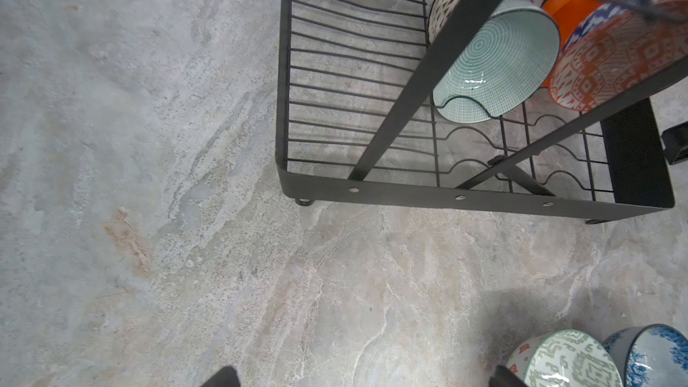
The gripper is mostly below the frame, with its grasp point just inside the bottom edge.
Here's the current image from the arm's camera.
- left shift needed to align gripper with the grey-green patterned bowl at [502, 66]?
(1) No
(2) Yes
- (1) No
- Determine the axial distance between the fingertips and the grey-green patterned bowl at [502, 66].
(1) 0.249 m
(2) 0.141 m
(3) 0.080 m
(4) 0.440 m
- (1) 0.249 m
